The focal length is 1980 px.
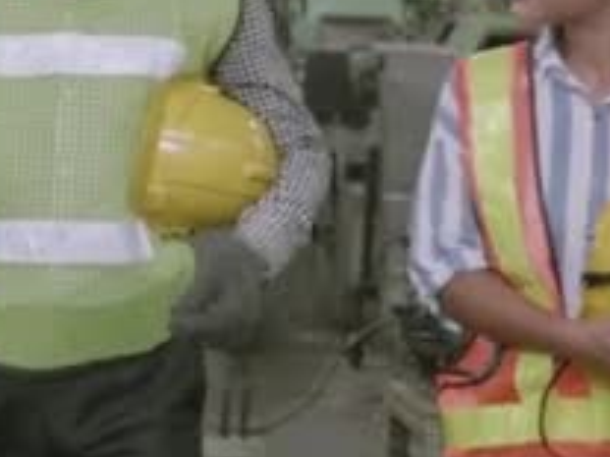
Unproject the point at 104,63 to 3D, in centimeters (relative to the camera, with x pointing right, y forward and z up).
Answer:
(-23, 225, 19)

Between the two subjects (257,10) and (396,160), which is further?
(396,160)

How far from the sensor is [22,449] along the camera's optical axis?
2.28 m

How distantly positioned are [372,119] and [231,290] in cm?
513

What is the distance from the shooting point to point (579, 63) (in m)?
2.17

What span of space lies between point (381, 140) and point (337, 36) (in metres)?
1.99

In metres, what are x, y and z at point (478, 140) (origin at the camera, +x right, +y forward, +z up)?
(0.18, 2.12, 0.09)

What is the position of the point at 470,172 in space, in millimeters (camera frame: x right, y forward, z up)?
(173, 2124, 59)

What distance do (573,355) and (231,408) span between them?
10.5ft

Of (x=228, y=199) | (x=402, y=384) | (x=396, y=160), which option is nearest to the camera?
(x=228, y=199)

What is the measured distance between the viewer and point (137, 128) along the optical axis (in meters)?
2.26

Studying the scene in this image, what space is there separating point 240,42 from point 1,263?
0.39 m

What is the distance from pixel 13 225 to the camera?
7.42ft

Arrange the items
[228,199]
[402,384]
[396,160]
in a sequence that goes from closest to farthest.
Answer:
[228,199] → [402,384] → [396,160]

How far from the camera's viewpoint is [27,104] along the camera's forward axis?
225 centimetres

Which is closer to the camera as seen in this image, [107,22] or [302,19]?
[107,22]

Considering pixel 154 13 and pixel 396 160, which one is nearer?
pixel 154 13

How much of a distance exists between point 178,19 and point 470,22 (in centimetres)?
439

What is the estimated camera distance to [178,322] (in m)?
2.16

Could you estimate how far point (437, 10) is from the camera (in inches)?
333

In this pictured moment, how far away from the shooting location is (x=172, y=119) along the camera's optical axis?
87.5 inches

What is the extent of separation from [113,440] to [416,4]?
660 centimetres

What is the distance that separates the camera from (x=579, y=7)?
2.15m
